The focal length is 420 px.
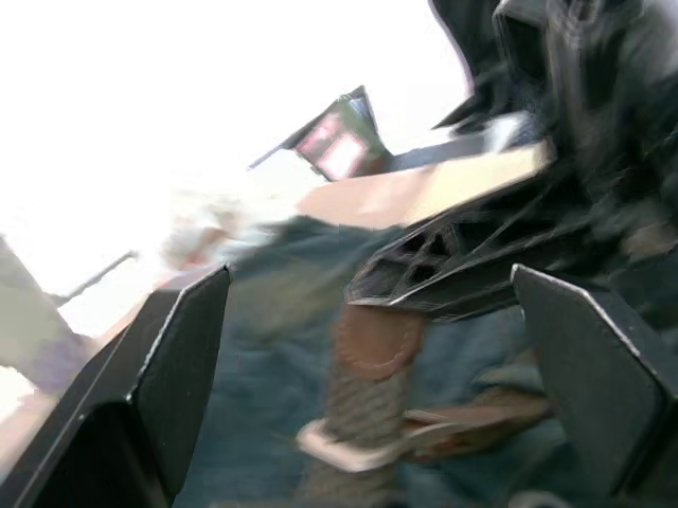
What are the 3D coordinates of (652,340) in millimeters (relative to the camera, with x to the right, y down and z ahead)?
(48, 13, 64)

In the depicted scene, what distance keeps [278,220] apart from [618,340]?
0.53 m

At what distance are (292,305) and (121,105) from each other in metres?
0.68

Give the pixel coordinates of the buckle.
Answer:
(336,446)

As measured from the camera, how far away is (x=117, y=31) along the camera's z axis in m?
0.84

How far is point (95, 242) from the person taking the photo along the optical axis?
768mm

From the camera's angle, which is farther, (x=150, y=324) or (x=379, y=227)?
(x=379, y=227)

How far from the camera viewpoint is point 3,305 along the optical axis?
1.244 ft

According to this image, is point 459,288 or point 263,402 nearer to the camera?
point 459,288

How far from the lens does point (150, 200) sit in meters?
0.55

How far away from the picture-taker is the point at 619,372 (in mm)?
64

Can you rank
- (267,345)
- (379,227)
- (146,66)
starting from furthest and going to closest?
(146,66) → (379,227) → (267,345)

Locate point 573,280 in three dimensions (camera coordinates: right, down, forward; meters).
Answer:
(0.045, 0.005, 0.081)

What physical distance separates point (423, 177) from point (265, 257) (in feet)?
0.81

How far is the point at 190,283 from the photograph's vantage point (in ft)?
0.27

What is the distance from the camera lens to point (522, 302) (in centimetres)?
10.0

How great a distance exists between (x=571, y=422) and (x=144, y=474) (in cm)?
7.6

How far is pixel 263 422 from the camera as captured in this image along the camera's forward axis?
28.6 centimetres
